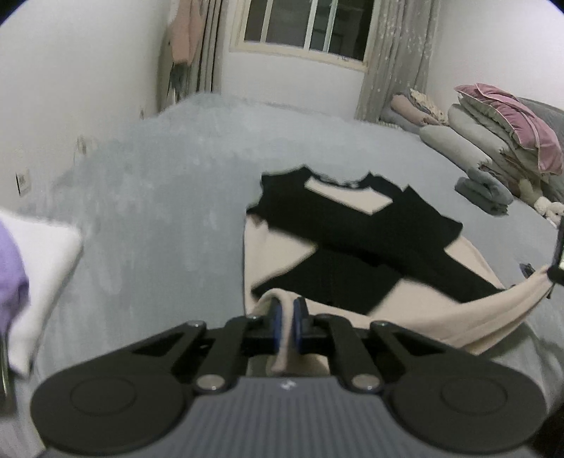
The camera sees the spot at pixel column 111, row 153 at a depth of 0.443 meters.
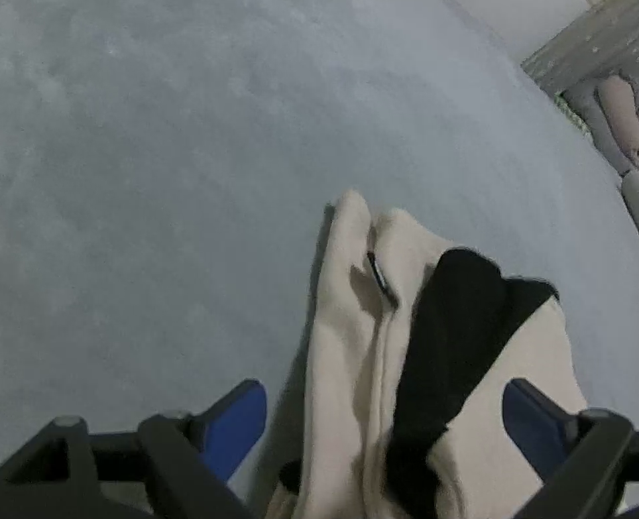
The camera sees the spot at pixel column 196, row 407 at a depth of 0.171 meters.
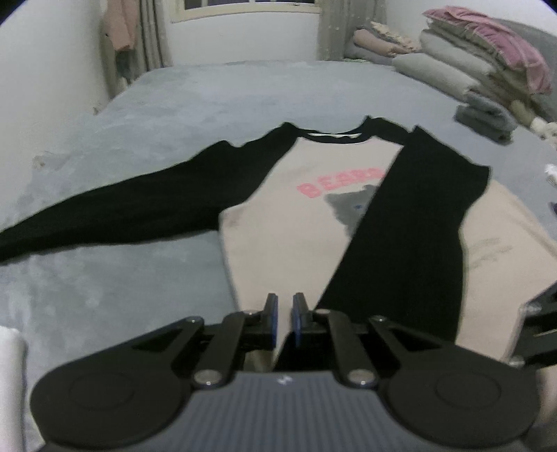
The camera sees the spot at pixel column 384, row 146 at a depth of 0.338 meters.
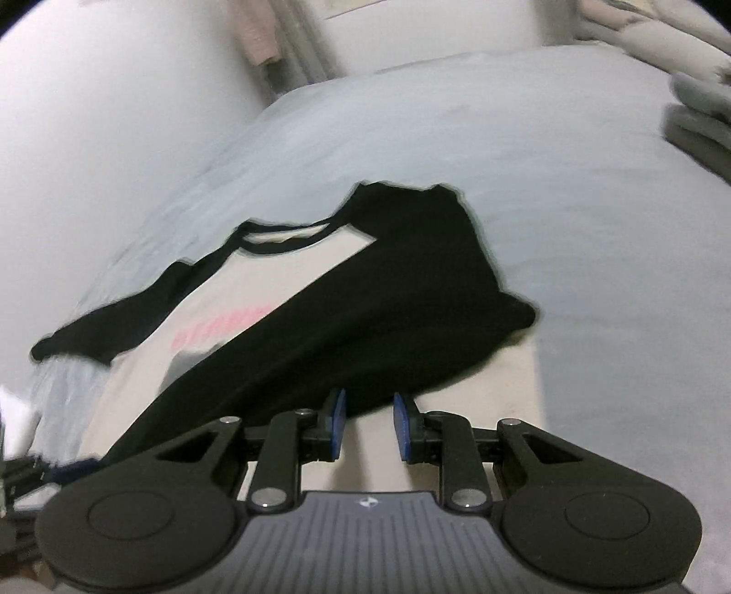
The camera sees the spot at pixel column 394, row 144 at a depth of 0.429 meters.
